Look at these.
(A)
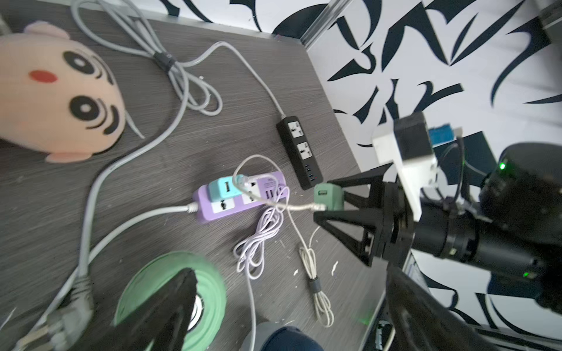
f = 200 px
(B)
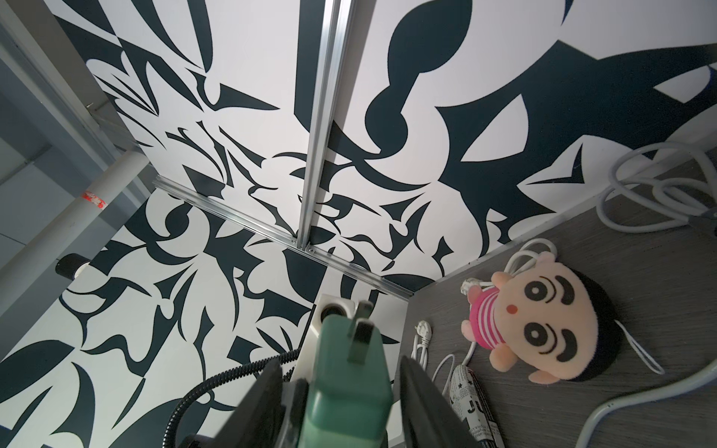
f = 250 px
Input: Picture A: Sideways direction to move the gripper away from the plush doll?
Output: Right.
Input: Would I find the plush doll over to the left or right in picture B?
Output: Right.
